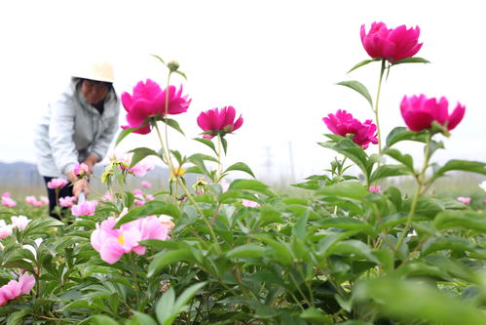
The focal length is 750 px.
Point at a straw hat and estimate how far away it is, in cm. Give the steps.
Position in the image: (95, 71)
Endpoints: (73, 73), (112, 71)
Apparent size = √((112 − 73)² + (73 − 71)²) = 39 px
True size ≈ 25.5 cm
Distance from the camera = focal length × true size / apparent size = 750 × 25.5 / 39 = 490.4 cm
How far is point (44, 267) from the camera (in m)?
2.462
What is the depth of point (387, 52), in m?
2.171
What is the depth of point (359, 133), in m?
2.387
